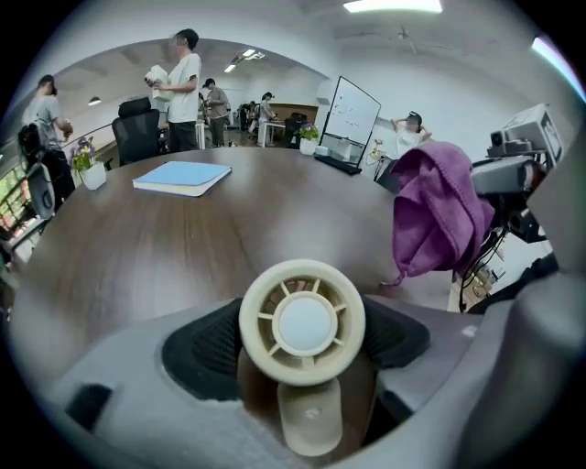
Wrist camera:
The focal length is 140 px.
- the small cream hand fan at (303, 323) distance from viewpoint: 6.3 cm
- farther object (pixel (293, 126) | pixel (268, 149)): pixel (293, 126)
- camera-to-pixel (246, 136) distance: 402.5 cm
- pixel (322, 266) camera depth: 7.8 cm
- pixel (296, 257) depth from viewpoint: 17.7 cm
